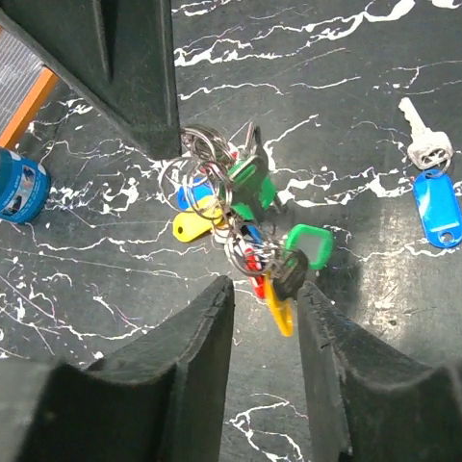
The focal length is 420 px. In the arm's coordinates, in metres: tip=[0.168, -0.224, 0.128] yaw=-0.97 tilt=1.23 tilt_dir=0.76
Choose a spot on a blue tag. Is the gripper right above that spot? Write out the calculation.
Blue tag: at (435, 197)
Spot straight below the gripper: (344, 320)
Error right in the image ≈ 0.059 m
Error up in the image ≈ 0.067 m
Image right, in the arm's axes = (cos(yaw), sin(yaw)) = (cos(-0.97), sin(-0.97)) = (0.565, -0.825)
Image up, in the arm's axes = (-sin(yaw), cos(yaw)) = (0.825, 0.565)
Move = error right × image right + error up × image up = 0.059 × (0.565, -0.825) + 0.067 × (0.825, 0.565) = (0.089, -0.011) m
Target = tip + move = (0.168, -0.224) + (0.089, -0.011) = (0.257, -0.235) m
Length of the move = √(0.089² + (-0.011)²) = 0.090 m
Lined up (within 0.02 m)? 0.090 ≥ 0.02, so no
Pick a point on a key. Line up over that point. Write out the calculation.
Key: at (291, 269)
Spot straight below the gripper: (344, 320)
Error right in the image ≈ -0.003 m
Error up in the image ≈ 0.014 m
Image right, in the arm's axes = (cos(yaw), sin(yaw)) = (cos(-0.97), sin(-0.97)) = (0.565, -0.825)
Image up, in the arm's axes = (-sin(yaw), cos(yaw)) = (0.825, 0.565)
Move = error right × image right + error up × image up = -0.003 × (0.565, -0.825) + 0.014 × (0.825, 0.565) = (0.010, 0.010) m
Target = tip + move = (0.168, -0.224) + (0.010, 0.010) = (0.178, -0.214) m
Length of the move = √(0.010² + 0.010²) = 0.014 m
Already lined up (within 0.02 m)? 0.014 < 0.02, so yes
